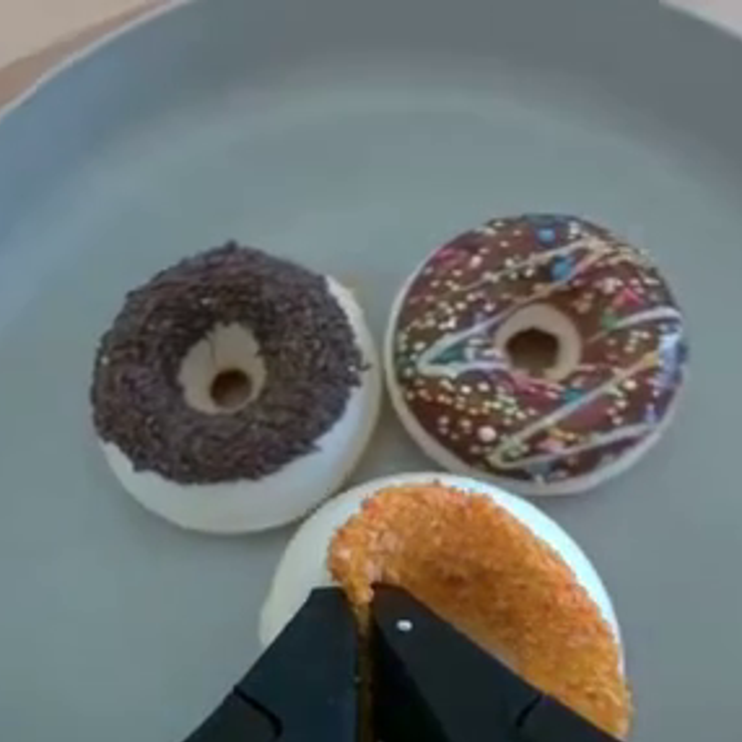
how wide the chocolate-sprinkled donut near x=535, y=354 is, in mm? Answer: Best guess: 48 mm.
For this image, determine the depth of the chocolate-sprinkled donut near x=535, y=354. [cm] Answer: I'd say 14.2 cm.
